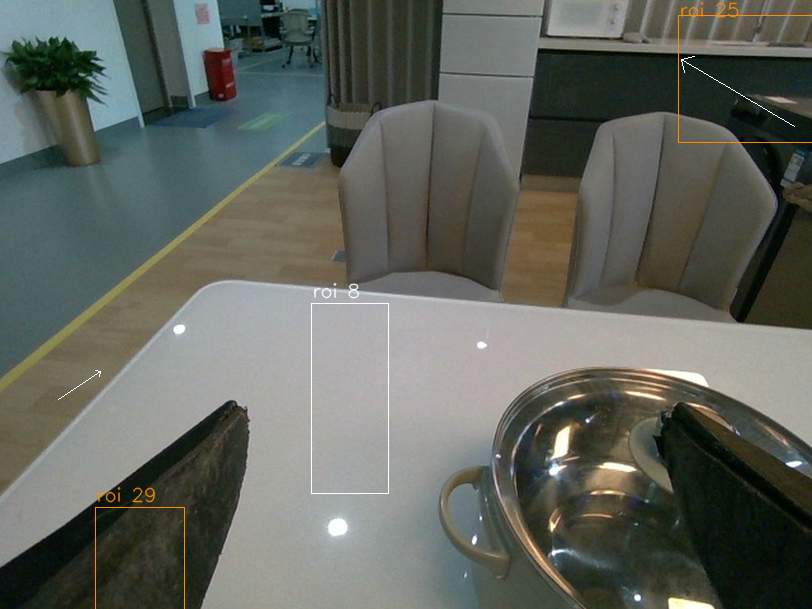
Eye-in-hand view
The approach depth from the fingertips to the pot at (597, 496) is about 22.4 centimeters.
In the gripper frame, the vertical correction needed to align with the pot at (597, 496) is 29.1 centimeters down.
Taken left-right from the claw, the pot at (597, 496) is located 15.9 centimeters to the right.
